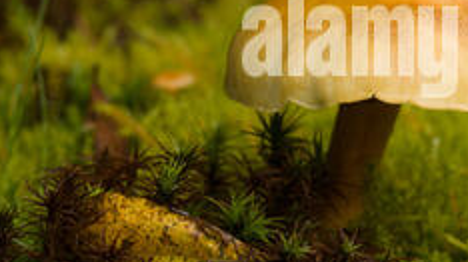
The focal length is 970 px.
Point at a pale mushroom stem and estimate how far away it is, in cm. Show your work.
Location: (355, 157)
Edges: (331, 227), (373, 99)
Span in pixels = √((373 - 331)² + (227 - 99)²) = 135 px
Real span ≈ 2.3 cm
Depth = focal length · real span / span in pixels = 970 · 2.3 / 135 = 16.5 cm
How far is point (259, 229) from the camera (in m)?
0.148
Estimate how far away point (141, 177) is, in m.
0.156
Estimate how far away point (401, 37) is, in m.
0.141
